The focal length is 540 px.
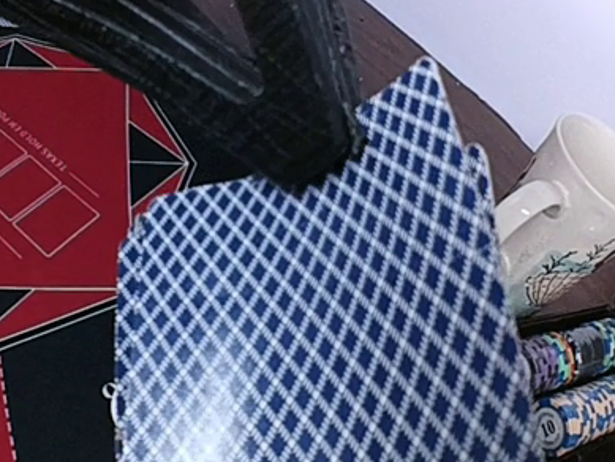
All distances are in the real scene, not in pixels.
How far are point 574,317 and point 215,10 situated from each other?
0.434 meters

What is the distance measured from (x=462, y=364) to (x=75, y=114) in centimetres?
37.0

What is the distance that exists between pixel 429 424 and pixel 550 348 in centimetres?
29.8

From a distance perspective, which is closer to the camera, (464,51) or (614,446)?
(614,446)

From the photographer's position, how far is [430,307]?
72 millimetres

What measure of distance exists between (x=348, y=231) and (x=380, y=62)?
49.6 cm

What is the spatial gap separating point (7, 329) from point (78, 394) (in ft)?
0.181

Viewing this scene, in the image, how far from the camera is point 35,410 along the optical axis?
0.242 meters

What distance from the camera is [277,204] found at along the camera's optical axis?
0.285 feet

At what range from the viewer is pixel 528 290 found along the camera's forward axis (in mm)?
345

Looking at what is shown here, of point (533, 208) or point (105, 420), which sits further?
point (533, 208)

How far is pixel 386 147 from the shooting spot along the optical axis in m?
0.083

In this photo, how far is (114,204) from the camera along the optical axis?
33.3 centimetres

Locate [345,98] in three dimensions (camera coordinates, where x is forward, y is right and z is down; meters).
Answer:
(0.081, 0.006, -0.020)

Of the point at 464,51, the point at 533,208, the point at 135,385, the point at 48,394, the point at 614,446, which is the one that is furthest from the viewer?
the point at 464,51

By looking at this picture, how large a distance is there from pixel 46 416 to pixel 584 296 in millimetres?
419

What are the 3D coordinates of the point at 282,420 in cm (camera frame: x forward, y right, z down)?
(7.1, -0.3, 2.6)

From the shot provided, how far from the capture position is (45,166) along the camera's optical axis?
330 millimetres

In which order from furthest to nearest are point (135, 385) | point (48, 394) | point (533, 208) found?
point (533, 208) → point (48, 394) → point (135, 385)

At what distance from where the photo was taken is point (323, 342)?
7.5 centimetres

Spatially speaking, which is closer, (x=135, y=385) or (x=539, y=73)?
(x=135, y=385)

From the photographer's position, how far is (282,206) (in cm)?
8.6

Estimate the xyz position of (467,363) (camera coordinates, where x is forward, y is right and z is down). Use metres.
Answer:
(0.067, 0.021, 0.017)
